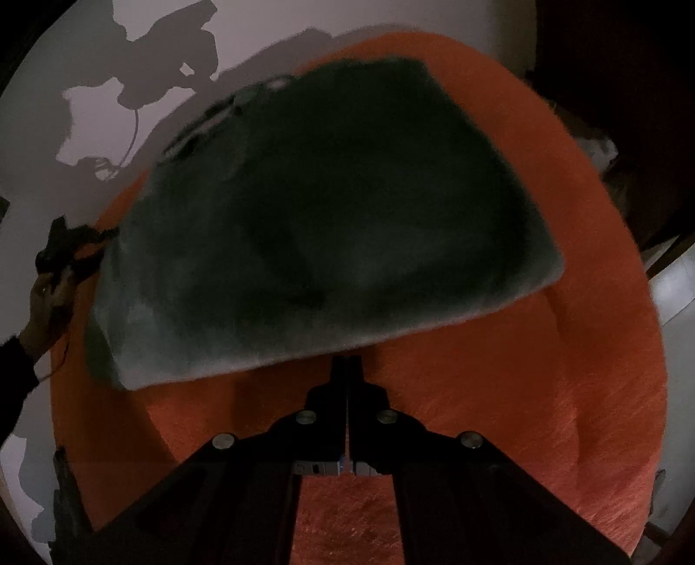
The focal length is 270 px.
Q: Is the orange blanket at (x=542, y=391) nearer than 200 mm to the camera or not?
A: Yes.
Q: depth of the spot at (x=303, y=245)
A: The camera is 161 mm from the spot at (x=303, y=245).
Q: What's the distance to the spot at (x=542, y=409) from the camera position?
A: The depth is 117 mm.
